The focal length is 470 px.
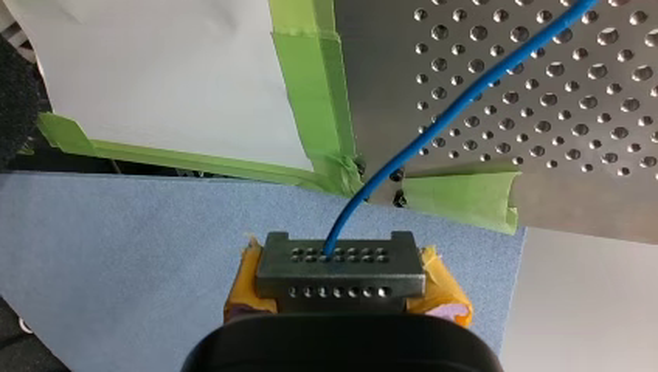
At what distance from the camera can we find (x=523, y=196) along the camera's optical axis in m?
0.328

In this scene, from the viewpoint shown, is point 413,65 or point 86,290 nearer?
point 413,65

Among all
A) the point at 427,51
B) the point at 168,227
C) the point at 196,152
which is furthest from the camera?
the point at 168,227

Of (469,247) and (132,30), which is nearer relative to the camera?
(132,30)

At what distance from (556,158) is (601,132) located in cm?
3.1

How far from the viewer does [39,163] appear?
48.4cm

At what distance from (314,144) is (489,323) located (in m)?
0.285

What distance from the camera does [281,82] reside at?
12.56 inches

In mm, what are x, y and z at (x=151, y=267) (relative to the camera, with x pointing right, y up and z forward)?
(-204, -78, 533)

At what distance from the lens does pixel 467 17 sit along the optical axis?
9.53 inches

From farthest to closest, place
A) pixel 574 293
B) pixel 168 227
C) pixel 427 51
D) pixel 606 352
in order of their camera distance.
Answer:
pixel 606 352 → pixel 574 293 → pixel 168 227 → pixel 427 51

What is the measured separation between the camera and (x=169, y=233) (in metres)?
0.491

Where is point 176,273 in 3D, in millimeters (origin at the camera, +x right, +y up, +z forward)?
(-177, -85, 534)

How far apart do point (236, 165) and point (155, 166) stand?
3.92 inches

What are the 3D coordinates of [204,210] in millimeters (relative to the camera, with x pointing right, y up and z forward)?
(-125, -11, 461)

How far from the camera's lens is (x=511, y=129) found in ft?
0.943

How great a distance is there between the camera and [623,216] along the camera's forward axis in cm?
31.3

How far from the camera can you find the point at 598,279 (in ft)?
1.721

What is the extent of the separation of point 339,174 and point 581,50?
0.623 ft

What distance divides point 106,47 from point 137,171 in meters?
0.156

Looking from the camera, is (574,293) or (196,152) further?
(574,293)

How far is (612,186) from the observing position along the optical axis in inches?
11.68

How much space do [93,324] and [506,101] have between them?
0.600m
